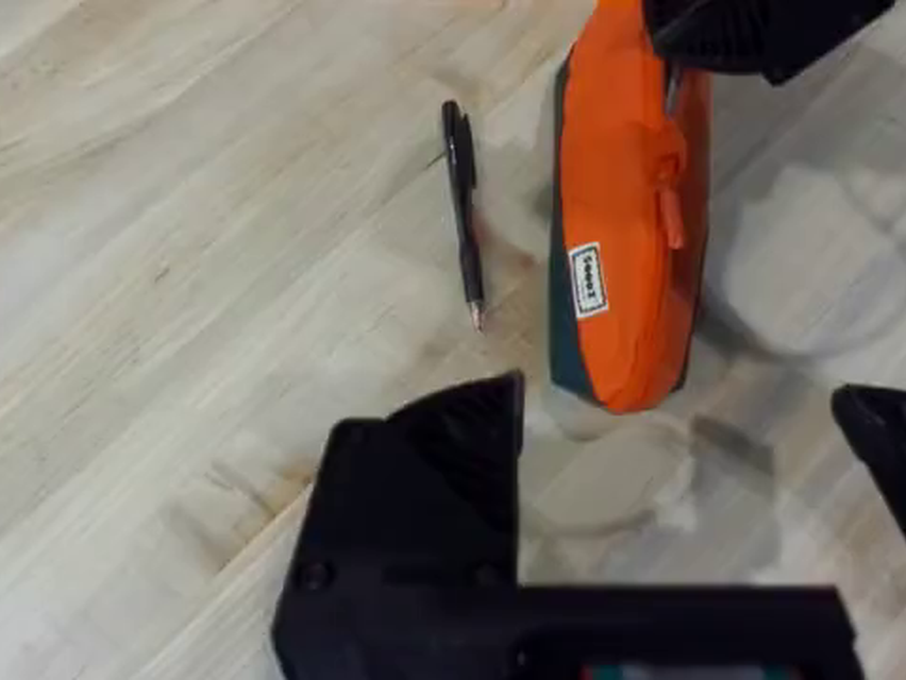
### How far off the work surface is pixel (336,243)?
Roughly 0 mm.

